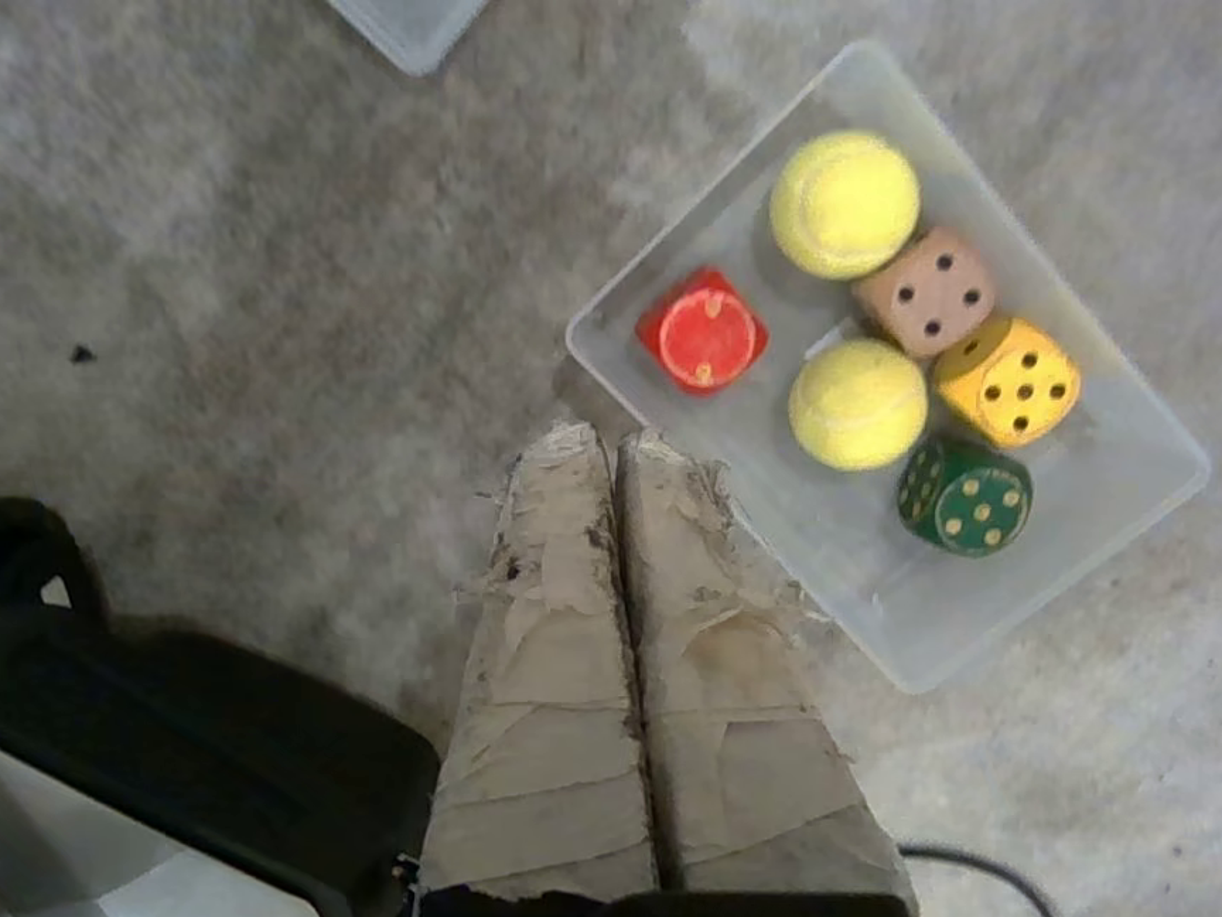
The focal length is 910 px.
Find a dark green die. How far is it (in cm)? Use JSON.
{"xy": [962, 494], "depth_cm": 45.0}
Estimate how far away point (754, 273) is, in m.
0.465
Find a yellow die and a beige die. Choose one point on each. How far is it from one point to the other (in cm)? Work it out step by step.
Yellow die: at (1006, 379), depth ≈ 42.9 cm
Beige die: at (925, 290), depth ≈ 41.6 cm
Difference in the image plane ≈ 5.9 cm
Depth difference = 42.9 − 41.6 = 1.3 cm
Total distance = √(difference in the image plane² + depth difference²) = √(5.9² + 1.3²) = 6.0 cm
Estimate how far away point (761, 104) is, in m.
0.442
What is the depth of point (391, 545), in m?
0.532
